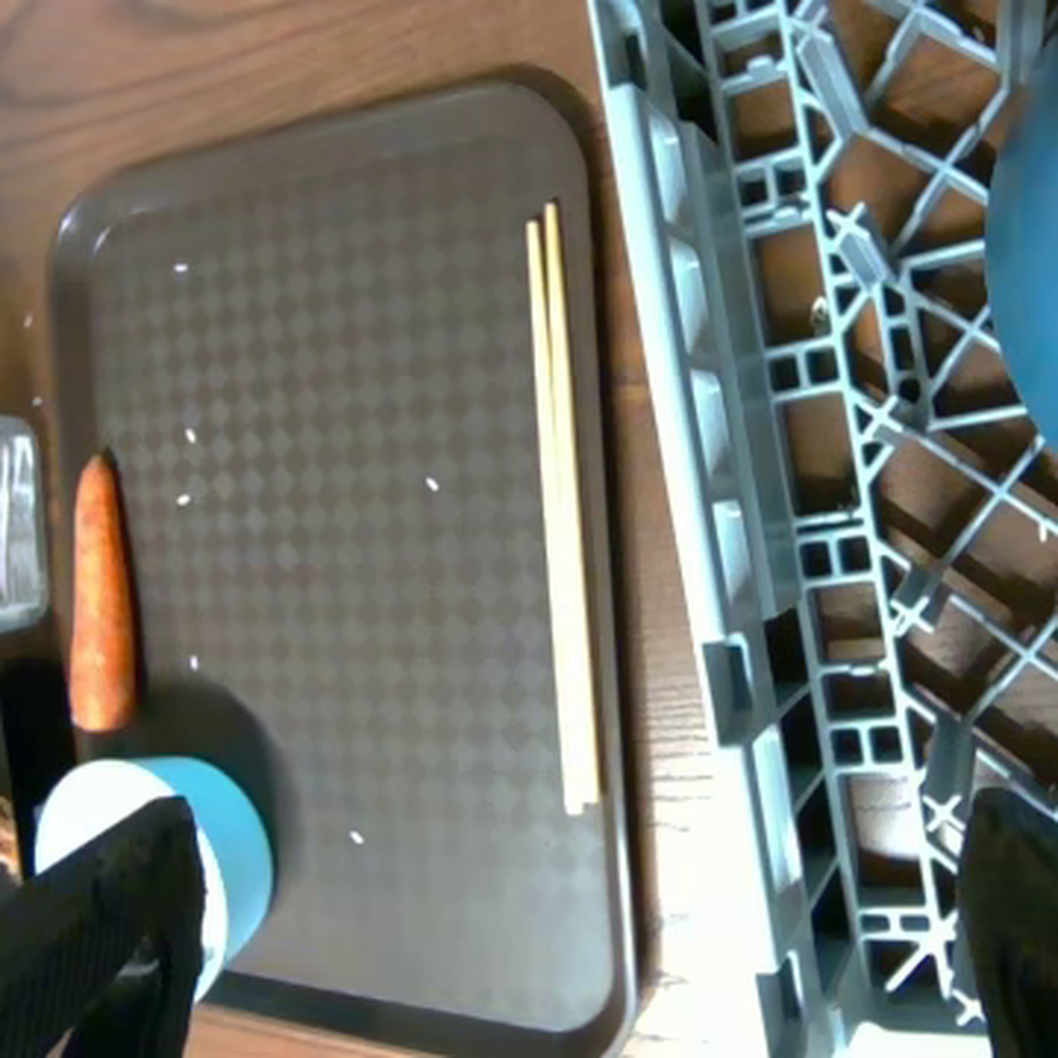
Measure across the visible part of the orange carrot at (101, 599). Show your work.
Real size ≈ 13.6 cm
Endpoints: (101, 456), (101, 730)
Size in the image = 730 − 456 = 274 px
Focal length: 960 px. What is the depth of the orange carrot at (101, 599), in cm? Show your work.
Distance from the camera = focal length × real size / size in the image = 960 × 13.6 / 274 = 47.6 cm
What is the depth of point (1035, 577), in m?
0.319
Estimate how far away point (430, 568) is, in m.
0.415
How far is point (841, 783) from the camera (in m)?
0.343
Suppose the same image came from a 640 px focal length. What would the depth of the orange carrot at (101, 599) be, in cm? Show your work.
Distance from the camera = focal length × real size / size in the image = 640 × 13.6 / 274 = 31.8 cm
